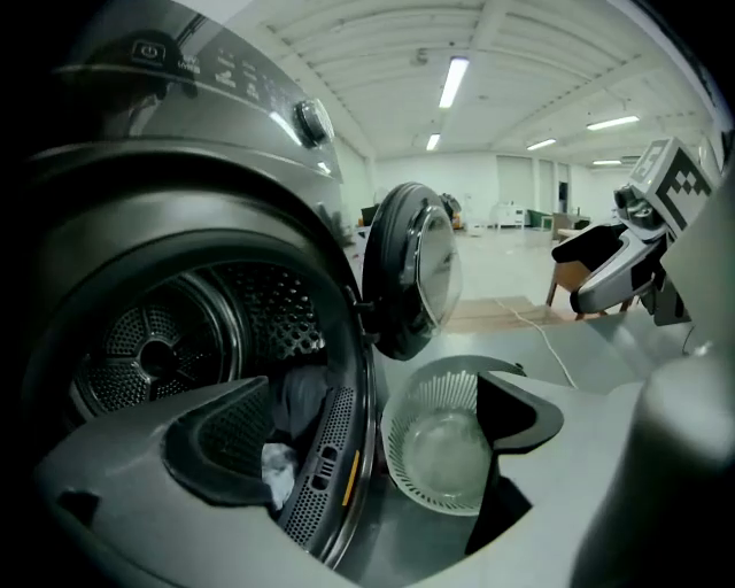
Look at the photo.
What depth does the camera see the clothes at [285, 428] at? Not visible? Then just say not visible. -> 255mm
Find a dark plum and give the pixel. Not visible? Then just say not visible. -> not visible
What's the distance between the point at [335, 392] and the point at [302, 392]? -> 65mm
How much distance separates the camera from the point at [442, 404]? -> 478mm
